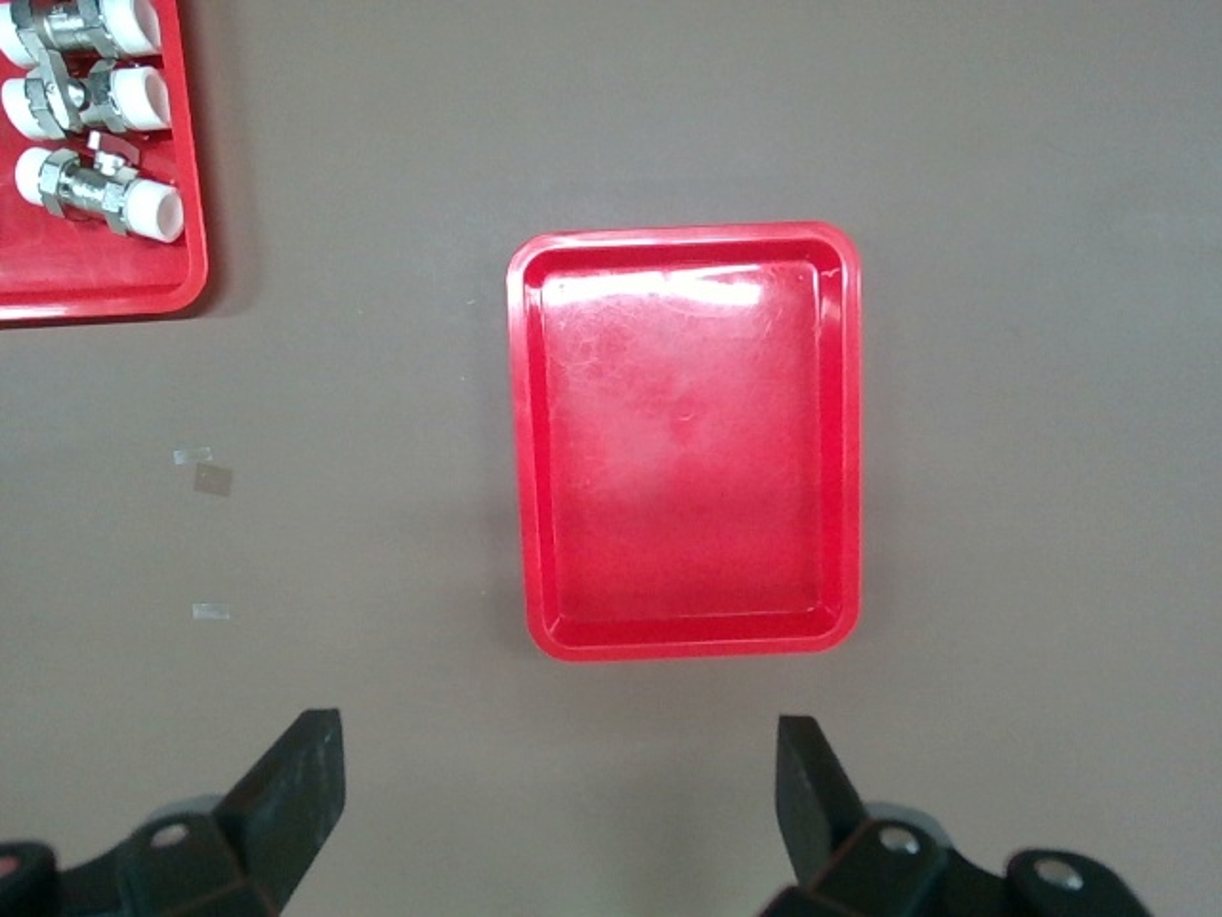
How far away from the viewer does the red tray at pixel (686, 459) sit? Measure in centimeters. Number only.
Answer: 59.8
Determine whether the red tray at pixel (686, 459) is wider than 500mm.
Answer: no
